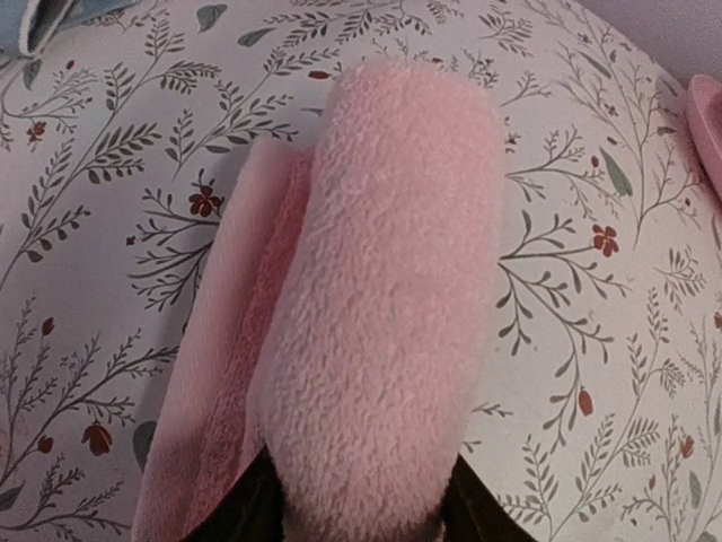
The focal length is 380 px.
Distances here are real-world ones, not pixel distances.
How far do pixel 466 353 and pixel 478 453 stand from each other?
2.68 inches

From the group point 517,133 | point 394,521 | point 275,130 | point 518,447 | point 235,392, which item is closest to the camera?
point 394,521

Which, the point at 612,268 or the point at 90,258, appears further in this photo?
the point at 612,268

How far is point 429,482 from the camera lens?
6.6 centimetres

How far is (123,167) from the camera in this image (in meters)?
0.139

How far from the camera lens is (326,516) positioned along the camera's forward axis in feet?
0.205

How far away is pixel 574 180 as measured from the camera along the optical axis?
17.1 centimetres

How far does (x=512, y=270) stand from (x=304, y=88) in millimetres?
123

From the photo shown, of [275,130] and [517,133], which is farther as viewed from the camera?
[517,133]

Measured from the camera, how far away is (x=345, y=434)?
0.065 m

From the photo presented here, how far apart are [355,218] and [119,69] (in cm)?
17.9

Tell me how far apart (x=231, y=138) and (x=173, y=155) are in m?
0.026

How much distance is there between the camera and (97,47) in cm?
16.5

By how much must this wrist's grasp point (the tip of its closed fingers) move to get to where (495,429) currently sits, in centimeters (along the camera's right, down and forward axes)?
(4.9, 0.6, 2.9)

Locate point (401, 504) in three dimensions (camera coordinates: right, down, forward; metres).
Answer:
(0.008, 0.045, 0.063)

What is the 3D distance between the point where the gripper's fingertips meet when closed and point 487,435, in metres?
0.054

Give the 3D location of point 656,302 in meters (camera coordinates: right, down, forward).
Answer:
(0.150, 0.018, 0.153)

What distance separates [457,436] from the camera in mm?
72

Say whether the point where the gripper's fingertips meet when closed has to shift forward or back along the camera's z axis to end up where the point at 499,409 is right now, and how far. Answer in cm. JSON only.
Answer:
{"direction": "forward", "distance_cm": 3.2}

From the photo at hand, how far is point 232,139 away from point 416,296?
0.117 m

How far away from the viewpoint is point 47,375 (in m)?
0.106

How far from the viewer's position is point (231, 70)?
0.543ft

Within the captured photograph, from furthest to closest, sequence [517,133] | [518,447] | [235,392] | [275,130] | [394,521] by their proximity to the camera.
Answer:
[517,133]
[275,130]
[518,447]
[235,392]
[394,521]

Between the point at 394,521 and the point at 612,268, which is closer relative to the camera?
the point at 394,521

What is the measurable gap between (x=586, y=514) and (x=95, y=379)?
19.3cm

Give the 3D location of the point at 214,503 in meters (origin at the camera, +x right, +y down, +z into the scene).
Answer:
(-0.040, 0.066, 0.088)

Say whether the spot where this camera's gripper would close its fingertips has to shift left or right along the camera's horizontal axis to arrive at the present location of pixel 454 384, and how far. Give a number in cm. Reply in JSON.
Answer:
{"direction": "right", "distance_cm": 1.9}
